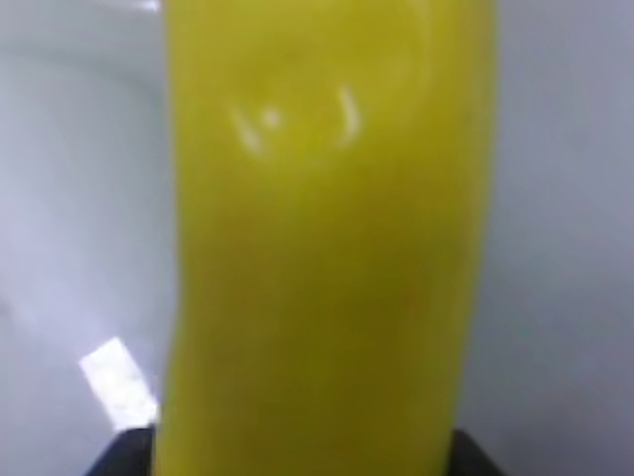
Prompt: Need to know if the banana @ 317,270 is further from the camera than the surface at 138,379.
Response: no

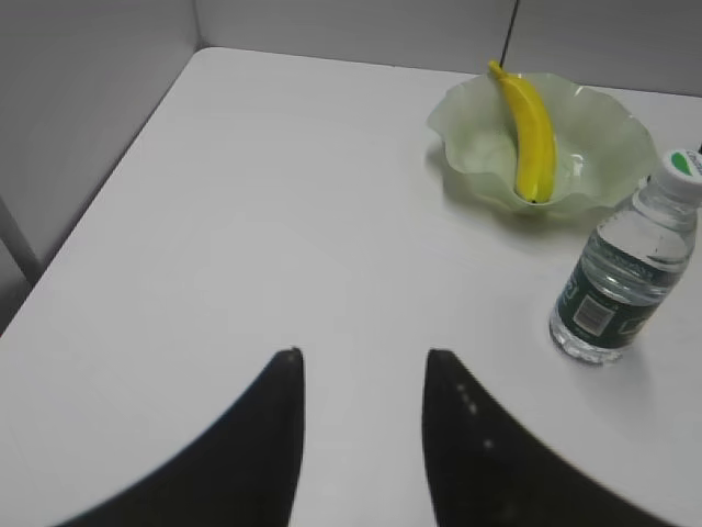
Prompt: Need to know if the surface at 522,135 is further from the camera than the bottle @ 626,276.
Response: yes

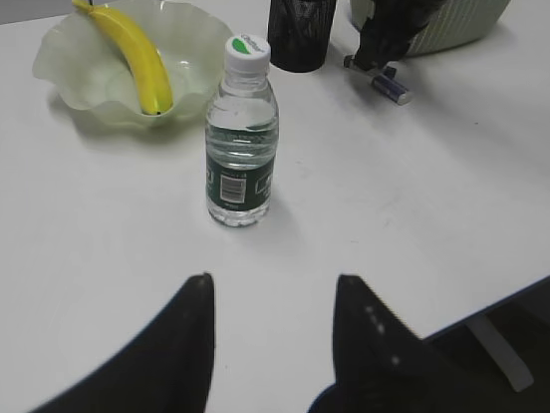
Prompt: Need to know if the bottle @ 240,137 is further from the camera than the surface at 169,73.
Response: no

